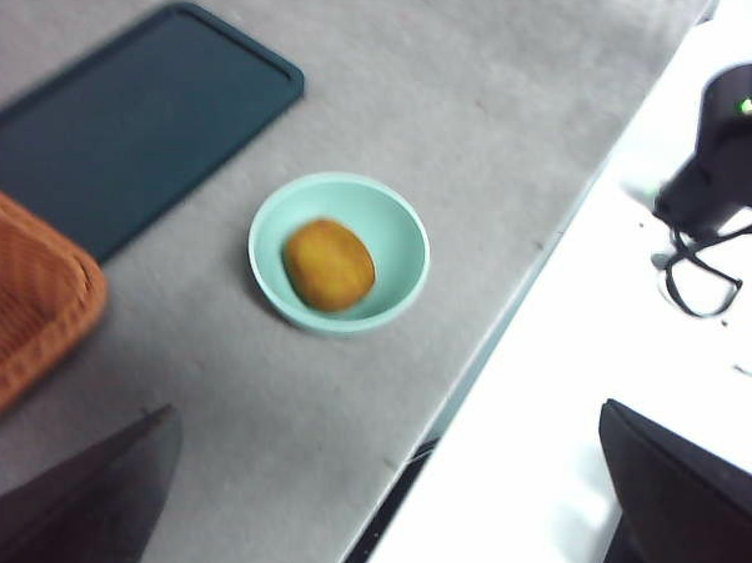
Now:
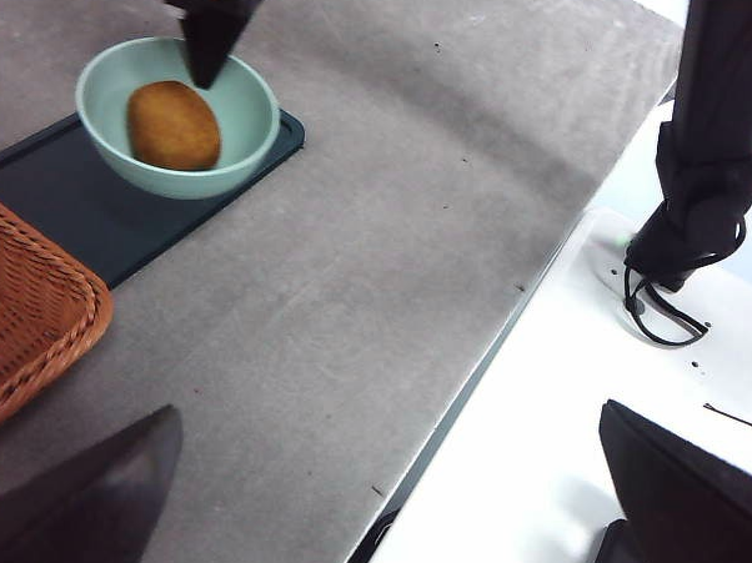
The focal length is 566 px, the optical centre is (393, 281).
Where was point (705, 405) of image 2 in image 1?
[734, 366]
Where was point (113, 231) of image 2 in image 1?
[105, 198]
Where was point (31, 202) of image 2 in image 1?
[19, 169]
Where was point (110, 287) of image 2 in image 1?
[103, 261]
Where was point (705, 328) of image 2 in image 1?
[736, 284]
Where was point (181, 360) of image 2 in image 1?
[184, 334]
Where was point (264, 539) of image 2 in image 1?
[275, 517]
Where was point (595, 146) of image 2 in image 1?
[622, 82]
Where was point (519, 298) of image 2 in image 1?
[537, 257]
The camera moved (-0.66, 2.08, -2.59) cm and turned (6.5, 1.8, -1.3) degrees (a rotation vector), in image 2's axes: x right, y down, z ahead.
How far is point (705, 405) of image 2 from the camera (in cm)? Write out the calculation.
Match in image 1: (734, 366)
Lens distortion: small
With the camera's turn undone = (734, 366) rotated by (-6.5, -1.8, 1.3) degrees = (715, 439)
Disparity in y = 439 − 405 = 34 px
Pixels from centre = 439 − 281 = 158 px
Depth = (focal length × move down − pixels from centre × move ahead) / disparity = (566 × 2.08 − 158 × (-2.59)) / 34 = (1177.28 − (-409.22)) / 34 = 1586.5 / 34 = 46.7 cm
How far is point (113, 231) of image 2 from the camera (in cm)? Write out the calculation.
Match in image 1: (105, 198)
Lens distortion: small
With the camera's turn undone = (105, 198) rotated by (-6.5, -1.8, 1.3) degrees = (87, 255)
Disparity in x = 87 − 113 = -26 px
Pixels from centre = 87 − 393 = -306 px
Depth = (focal length × move right − pixels from centre × move ahead) / disparity = (566 × (-0.66) − (-306) × (-2.59)) / (-26) = (-373.56 − 792.54) / (-26) = -1166.1 / (-26) = 44.8 cm
